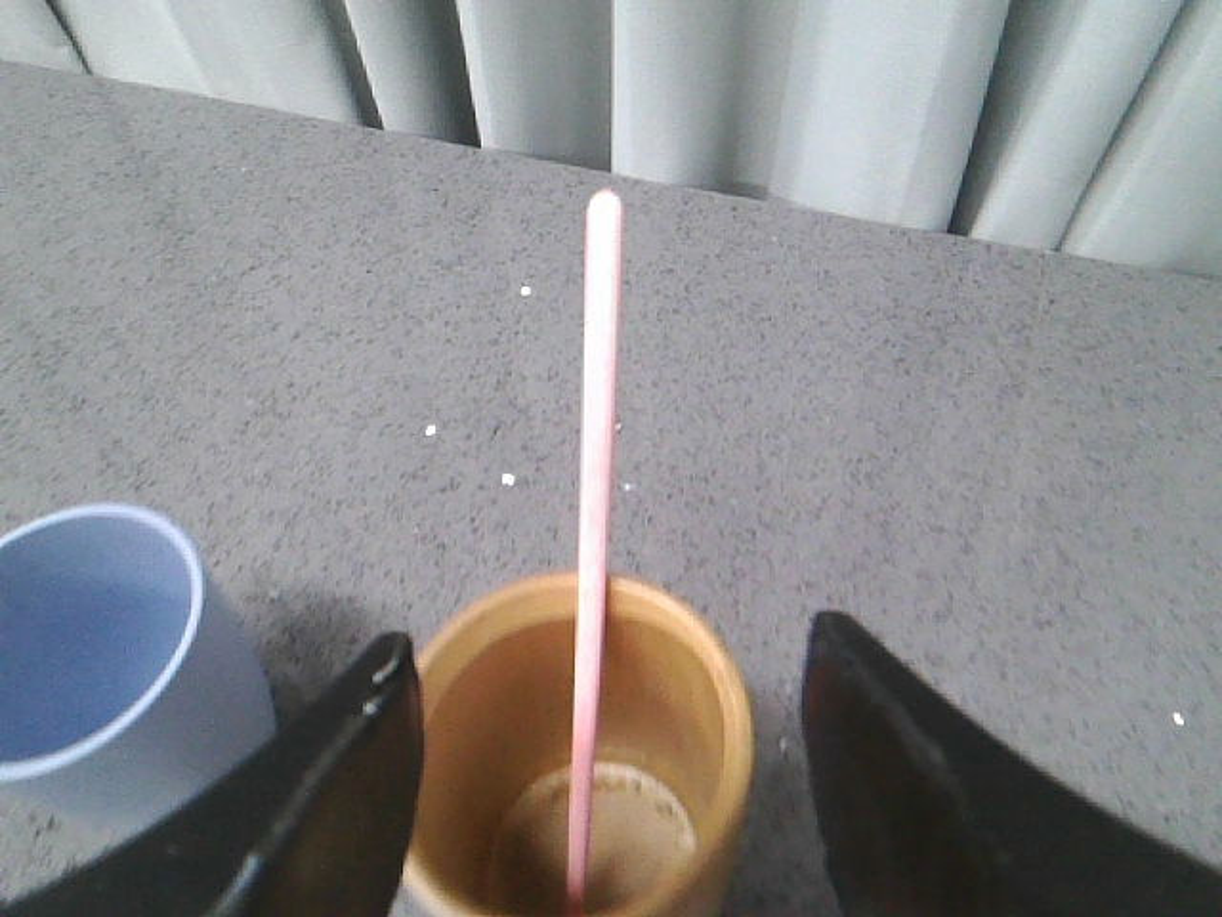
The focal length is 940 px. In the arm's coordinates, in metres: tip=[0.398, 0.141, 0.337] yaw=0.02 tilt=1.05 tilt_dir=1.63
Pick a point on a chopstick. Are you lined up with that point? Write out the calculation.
Chopstick: pixel (594, 516)
Where the gripper would land if lowered vertically: (668, 891)
Error right in the picture ~ -0.012 m
Error up in the picture ~ 0.073 m
Picture right, in the arm's axes = (cos(yaw), sin(yaw)) = (cos(0.02), sin(0.02)) = (1.000, 0.020)
Picture up, in the arm's axes = (-sin(yaw), cos(yaw)) = (-0.020, 1.000)
Move = error right * picture right + error up * picture up = -0.012 * (1.000, 0.020) + 0.073 * (-0.020, 1.000) = (-0.013, 0.073) m
New position = tip + move = (0.398, 0.141) + (-0.013, 0.073) = (0.385, 0.214) m
Distance to move = sqrt((-0.013)**2 + 0.073**2) = 0.074 m
Lined up (within 0.02 m)? 0.074 >= 0.02, so no
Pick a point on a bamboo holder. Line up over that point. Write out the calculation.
Bamboo holder: pixel (661, 717)
Where the gripper would land if lowered vertically: (668, 891)
Error right in the picture ~ -0.002 m
Error up in the picture ~ 0.059 m
Picture right, in the arm's axes = (cos(yaw), sin(yaw)) = (cos(0.02), sin(0.02)) = (1.000, 0.020)
Picture up, in the arm's axes = (-sin(yaw), cos(yaw)) = (-0.020, 1.000)
Move = error right * picture right + error up * picture up = -0.002 * (1.000, 0.020) + 0.059 * (-0.020, 1.000) = (-0.003, 0.059) m
New position = tip + move = (0.398, 0.141) + (-0.003, 0.059) = (0.395, 0.200) m
Distance to move = sqrt((-0.003)**2 + 0.059**2) = 0.059 m
Lined up before the move (within 0.02 m)? 0.059 >= 0.02, so no
